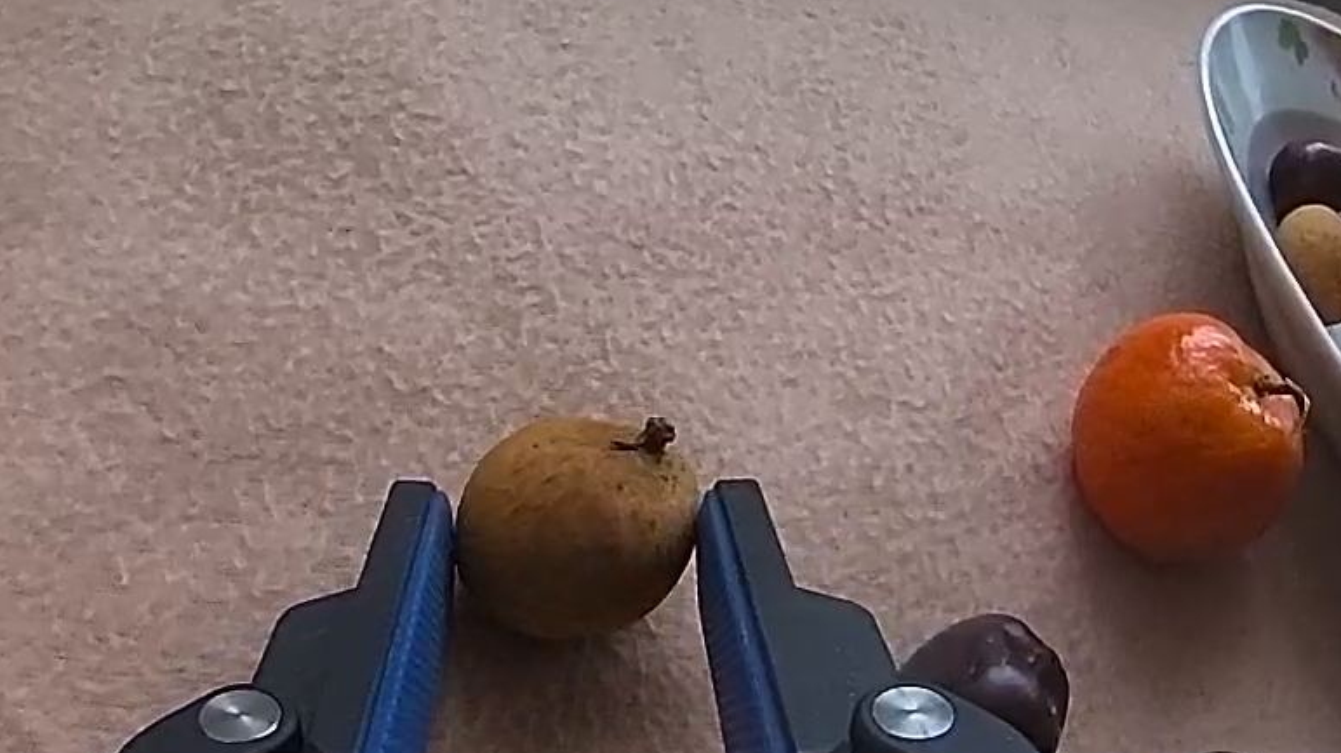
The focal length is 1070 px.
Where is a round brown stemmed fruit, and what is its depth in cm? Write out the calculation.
Location: (576, 522)
Edges: (579, 416), (579, 640)
Apparent size = 640 - 416 = 224 px
True size: about 2.6 cm
Depth = focal length * true size / apparent size = 1070 * 2.6 / 224 = 12.4 cm
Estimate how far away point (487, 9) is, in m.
0.193
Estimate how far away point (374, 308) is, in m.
0.148
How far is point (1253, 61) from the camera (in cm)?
22.6
